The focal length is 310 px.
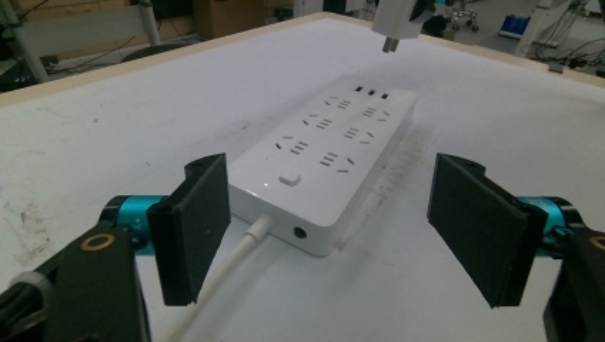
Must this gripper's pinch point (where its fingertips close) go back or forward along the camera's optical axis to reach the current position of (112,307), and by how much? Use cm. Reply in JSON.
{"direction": "back", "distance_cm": 6.2}

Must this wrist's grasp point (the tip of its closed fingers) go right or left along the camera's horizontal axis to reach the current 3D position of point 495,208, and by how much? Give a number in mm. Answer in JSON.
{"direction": "right", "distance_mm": 39}

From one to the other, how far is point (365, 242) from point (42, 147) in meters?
0.290

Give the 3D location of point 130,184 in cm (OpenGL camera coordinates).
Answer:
(-13.5, -1.1, -24.2)

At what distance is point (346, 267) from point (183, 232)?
140 mm

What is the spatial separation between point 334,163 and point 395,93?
0.460 feet

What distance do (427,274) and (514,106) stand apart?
0.298 meters

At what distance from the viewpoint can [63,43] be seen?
147.5 centimetres

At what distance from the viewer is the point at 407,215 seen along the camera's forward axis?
22.9 centimetres

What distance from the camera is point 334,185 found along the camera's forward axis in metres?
0.207

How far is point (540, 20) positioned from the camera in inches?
91.16

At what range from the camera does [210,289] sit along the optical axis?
16.9 centimetres

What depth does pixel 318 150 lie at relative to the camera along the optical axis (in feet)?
0.777

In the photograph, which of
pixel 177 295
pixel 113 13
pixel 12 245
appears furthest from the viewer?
pixel 113 13

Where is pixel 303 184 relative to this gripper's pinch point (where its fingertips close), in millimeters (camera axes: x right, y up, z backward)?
(-10, -7, -94)

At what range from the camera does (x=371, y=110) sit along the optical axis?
0.288m

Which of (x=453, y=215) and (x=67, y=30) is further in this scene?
(x=67, y=30)

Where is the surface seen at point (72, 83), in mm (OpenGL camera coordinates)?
(-285, 109, -380)

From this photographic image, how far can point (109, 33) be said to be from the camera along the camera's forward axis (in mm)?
1600

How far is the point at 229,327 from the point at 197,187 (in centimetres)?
11.2

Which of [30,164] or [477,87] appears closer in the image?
[30,164]

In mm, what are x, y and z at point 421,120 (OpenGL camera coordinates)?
(130, 56, -339)

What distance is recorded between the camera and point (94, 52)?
2111mm

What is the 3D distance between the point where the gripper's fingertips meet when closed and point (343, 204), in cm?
8.6

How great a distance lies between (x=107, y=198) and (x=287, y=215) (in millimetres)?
142

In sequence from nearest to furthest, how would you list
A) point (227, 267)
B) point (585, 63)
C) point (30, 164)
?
1. point (227, 267)
2. point (30, 164)
3. point (585, 63)
